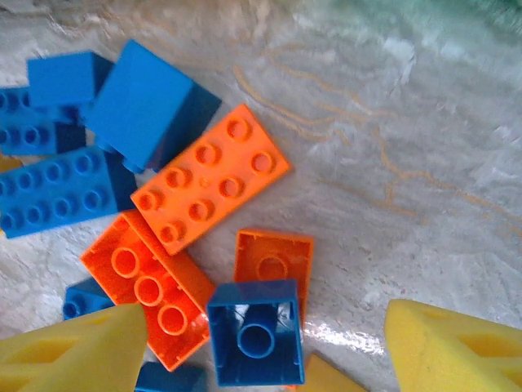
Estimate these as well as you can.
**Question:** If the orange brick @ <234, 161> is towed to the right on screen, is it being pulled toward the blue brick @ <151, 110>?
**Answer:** No.

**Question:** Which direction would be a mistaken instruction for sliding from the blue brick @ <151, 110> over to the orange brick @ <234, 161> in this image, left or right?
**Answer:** Left.

